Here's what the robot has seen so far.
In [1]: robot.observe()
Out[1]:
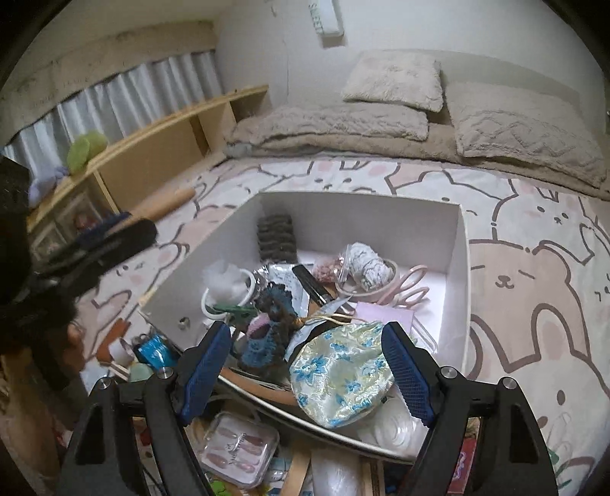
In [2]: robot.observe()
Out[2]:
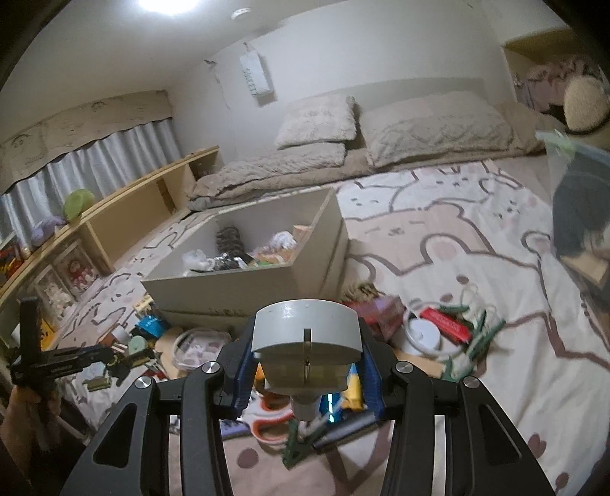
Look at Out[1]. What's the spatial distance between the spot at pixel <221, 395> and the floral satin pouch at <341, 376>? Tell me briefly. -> approx 14.7 centimetres
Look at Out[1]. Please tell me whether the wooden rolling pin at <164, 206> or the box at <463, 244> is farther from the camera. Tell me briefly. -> It would be the box.
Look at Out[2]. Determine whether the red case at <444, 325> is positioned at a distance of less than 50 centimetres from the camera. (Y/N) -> Y
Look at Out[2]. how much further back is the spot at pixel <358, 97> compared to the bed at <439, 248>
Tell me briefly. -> About 66.9 centimetres.
